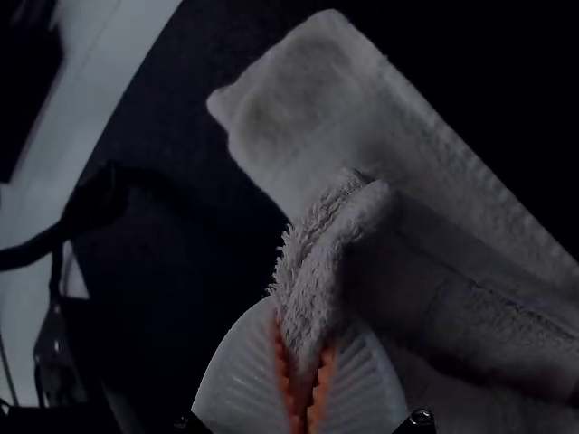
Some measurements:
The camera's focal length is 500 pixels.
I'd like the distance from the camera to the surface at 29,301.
58.3 cm, roughly.

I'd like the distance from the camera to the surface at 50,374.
37.2 cm, roughly.

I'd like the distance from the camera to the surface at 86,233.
44.9 cm, roughly.

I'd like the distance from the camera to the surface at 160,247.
36.0 cm, roughly.

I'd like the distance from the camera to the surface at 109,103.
49.8 cm, roughly.

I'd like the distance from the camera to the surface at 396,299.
18.7 cm, roughly.

